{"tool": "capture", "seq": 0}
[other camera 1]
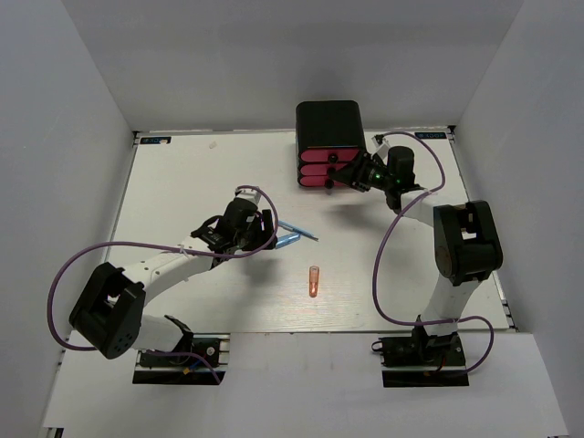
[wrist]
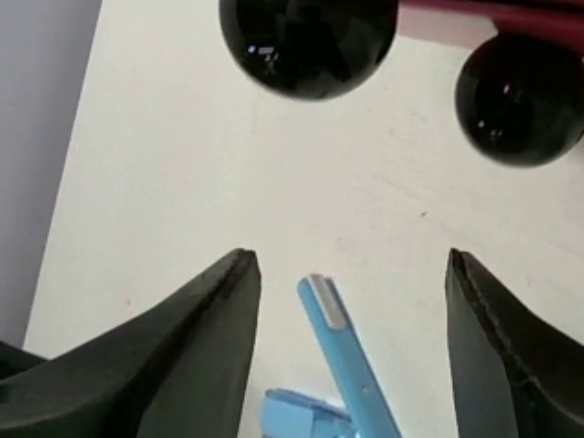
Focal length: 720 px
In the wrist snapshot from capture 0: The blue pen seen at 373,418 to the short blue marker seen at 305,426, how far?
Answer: about 4.8 centimetres
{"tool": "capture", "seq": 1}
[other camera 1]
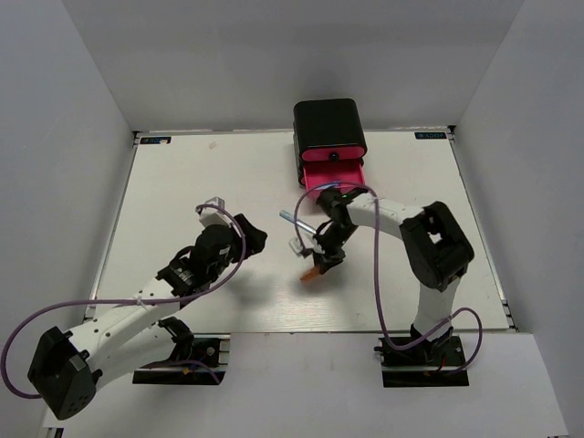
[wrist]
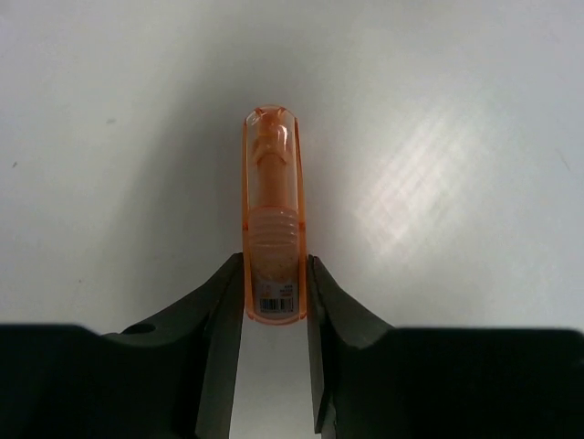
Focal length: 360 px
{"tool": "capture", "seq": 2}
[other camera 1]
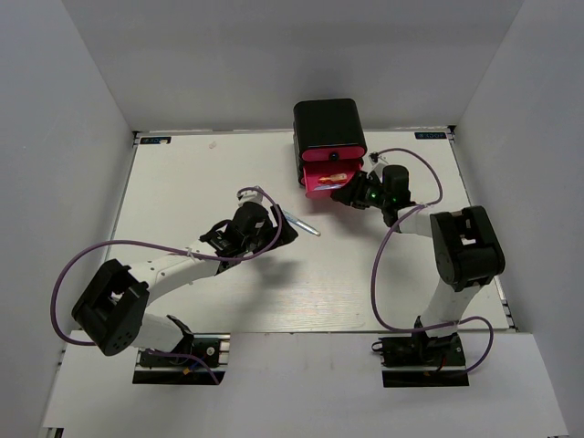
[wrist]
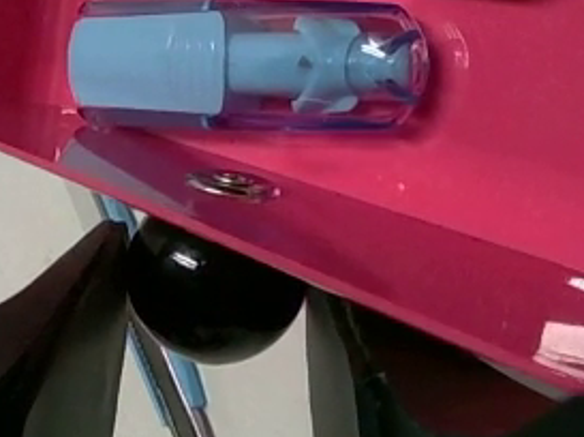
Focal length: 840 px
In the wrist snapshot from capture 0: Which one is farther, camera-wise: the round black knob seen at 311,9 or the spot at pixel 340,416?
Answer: the spot at pixel 340,416
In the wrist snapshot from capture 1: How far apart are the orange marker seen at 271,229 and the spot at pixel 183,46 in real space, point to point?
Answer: about 8.6 centimetres
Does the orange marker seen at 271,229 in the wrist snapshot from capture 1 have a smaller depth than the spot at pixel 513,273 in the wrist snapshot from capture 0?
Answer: yes
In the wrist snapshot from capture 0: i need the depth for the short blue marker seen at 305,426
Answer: about 34.9 centimetres
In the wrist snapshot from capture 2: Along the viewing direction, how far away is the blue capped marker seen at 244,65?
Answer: about 13.6 centimetres
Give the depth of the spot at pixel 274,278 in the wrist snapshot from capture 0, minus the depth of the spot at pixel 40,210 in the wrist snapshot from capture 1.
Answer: 24.0 centimetres
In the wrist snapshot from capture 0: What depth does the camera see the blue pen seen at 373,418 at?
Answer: about 31.2 centimetres
